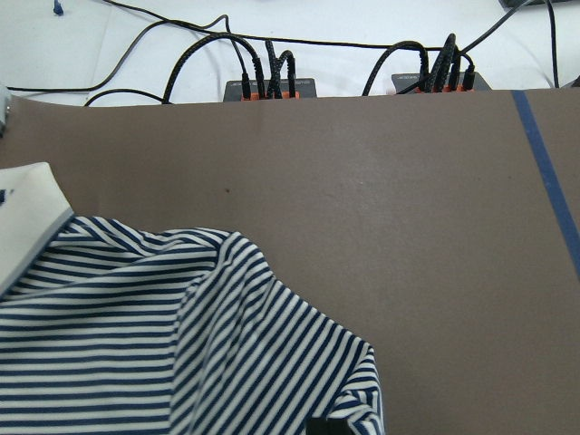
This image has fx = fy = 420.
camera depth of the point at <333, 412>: 7.6 inches
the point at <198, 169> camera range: 11.4 inches
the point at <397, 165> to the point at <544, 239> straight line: 4.0 inches
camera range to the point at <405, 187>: 11.0 inches
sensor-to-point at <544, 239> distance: 10.2 inches
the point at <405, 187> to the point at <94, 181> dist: 8.3 inches
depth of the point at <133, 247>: 9.9 inches
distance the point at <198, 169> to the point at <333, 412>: 7.0 inches
